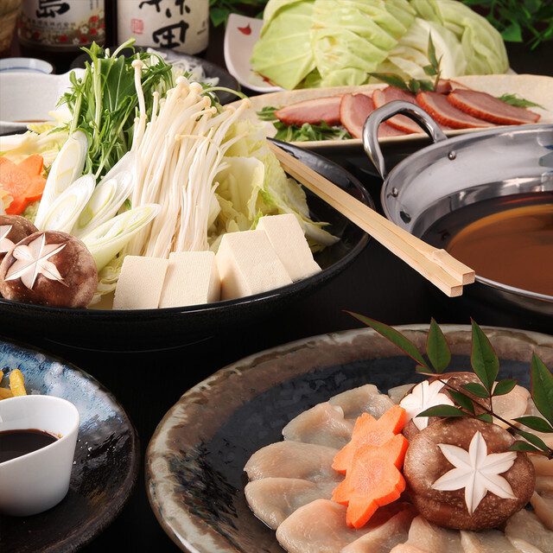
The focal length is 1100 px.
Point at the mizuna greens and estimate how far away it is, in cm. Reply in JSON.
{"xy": [111, 101], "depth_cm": 80.9}
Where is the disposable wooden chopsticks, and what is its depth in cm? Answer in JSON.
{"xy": [383, 229], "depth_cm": 71.5}
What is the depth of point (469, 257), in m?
0.764
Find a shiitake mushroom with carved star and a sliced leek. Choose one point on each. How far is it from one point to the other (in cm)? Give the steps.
Shiitake mushroom with carved star: pixel (467, 474), depth ≈ 54.1 cm
Sliced leek: pixel (63, 173), depth ≈ 78.1 cm
Offset across the image ≈ 29.9 cm
Depth offset = 78.1 - 54.1 = 24.0 cm
Total distance = √(offset across the image² + depth offset²) = √(29.9² + 24.0²) = 38.3 cm
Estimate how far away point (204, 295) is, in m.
0.674
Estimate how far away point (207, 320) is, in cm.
65.5
